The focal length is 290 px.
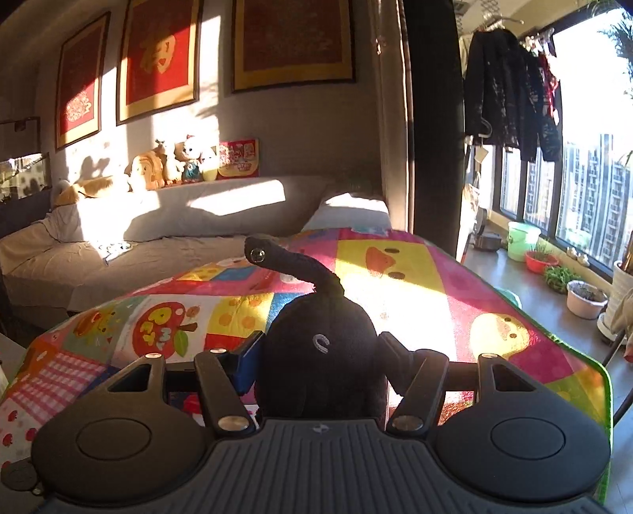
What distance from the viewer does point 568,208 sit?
6.497ft

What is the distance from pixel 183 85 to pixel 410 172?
1441mm

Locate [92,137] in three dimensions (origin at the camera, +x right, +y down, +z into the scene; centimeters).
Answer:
(-173.0, -98.3, 158.5)

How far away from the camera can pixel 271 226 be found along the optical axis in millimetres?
1389

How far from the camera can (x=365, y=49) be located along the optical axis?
1233 mm

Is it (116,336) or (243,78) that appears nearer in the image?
(116,336)

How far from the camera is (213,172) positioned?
5.094 feet

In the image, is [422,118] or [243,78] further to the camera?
[243,78]

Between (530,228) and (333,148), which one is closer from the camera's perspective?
(333,148)

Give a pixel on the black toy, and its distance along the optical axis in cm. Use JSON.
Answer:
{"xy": [320, 363], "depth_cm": 10.5}

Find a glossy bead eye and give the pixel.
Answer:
(257, 255)

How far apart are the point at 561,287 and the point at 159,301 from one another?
90.13 inches

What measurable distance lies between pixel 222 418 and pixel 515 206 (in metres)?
3.80

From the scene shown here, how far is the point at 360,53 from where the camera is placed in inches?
49.11

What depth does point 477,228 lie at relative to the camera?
2.36m

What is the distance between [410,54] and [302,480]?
1.25m

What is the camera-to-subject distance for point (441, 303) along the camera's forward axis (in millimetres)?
465

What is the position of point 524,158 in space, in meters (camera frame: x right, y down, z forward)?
(1.238, -0.654, 1.389)

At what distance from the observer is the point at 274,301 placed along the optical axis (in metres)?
0.49
